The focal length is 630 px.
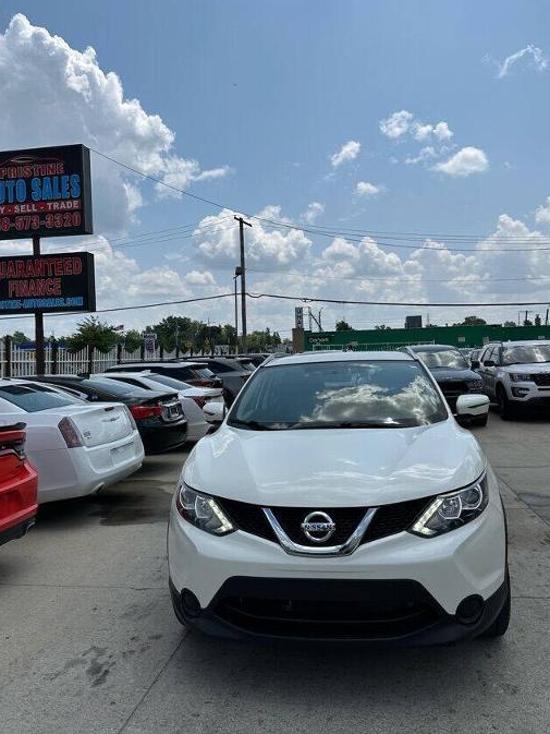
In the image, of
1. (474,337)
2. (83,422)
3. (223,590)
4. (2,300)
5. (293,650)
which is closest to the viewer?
(223,590)

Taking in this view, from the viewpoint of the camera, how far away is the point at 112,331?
43.5 metres

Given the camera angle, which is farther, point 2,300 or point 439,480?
point 2,300

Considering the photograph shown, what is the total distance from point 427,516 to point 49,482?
13.9ft

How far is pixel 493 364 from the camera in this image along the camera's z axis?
50.6ft

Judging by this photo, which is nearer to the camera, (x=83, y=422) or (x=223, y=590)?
(x=223, y=590)

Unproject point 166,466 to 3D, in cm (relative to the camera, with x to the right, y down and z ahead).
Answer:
(-168, 153, 977)

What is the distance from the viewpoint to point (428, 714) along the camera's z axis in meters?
2.86

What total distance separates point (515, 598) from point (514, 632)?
534 millimetres

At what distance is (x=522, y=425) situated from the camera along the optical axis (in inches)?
525

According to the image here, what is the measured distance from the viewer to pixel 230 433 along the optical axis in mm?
4155

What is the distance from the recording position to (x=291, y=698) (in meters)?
3.03

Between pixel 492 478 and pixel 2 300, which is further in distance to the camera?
pixel 2 300

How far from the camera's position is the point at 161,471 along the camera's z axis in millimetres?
9289

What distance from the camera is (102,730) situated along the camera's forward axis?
283 cm

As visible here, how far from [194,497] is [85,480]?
3124mm

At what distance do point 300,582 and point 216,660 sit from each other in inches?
37.0

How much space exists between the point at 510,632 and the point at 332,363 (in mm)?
2354

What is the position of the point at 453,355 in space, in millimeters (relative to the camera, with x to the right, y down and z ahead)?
(4414, -295, 15658)

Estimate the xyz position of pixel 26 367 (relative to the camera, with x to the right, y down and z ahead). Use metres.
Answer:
(-8.86, 0.00, 22.57)

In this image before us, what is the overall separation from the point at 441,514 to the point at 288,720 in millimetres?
1163

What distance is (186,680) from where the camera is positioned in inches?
127

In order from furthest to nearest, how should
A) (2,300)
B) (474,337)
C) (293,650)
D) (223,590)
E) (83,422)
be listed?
(474,337), (2,300), (83,422), (293,650), (223,590)
